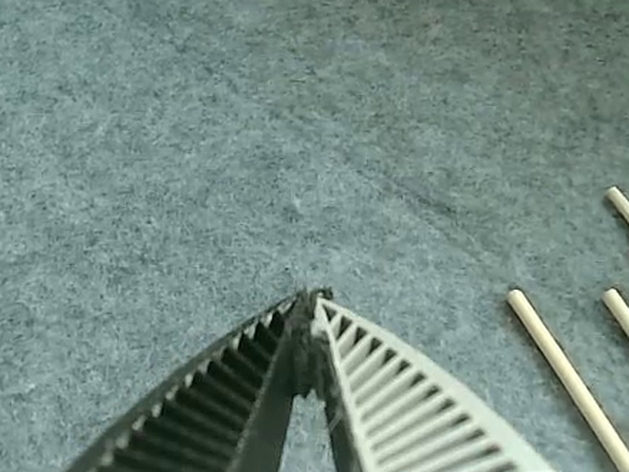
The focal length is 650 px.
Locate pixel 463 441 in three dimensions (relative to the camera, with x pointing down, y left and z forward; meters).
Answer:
(0.028, -0.021, 0.090)

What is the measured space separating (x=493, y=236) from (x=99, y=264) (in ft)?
0.48

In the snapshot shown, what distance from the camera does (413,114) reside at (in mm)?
269

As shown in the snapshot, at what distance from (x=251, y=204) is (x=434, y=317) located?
0.266 ft

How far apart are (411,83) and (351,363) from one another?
0.19m

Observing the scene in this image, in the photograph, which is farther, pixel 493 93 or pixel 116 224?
pixel 493 93

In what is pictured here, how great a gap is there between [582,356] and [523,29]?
152 millimetres

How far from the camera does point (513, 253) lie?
23.9 centimetres

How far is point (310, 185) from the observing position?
25.3 centimetres

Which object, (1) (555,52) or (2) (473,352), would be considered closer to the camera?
(2) (473,352)

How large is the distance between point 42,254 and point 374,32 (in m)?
0.17

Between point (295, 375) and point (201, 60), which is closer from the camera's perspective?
point (295, 375)

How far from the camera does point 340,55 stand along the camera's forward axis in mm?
284

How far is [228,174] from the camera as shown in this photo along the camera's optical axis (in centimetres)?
25.5

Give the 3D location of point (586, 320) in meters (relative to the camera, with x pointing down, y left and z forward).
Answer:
(0.030, -0.095, 0.227)

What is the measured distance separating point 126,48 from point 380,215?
138 mm

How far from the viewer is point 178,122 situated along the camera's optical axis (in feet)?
0.88

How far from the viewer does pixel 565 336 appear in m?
0.22

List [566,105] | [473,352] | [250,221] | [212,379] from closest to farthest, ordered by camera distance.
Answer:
[212,379] → [473,352] → [250,221] → [566,105]

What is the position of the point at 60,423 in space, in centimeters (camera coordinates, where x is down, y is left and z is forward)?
(6.0, 8.1, 21.3)

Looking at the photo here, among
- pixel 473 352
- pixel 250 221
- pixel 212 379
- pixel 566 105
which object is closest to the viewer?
pixel 212 379

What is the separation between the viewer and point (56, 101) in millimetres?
273

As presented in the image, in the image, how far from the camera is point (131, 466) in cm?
8.6
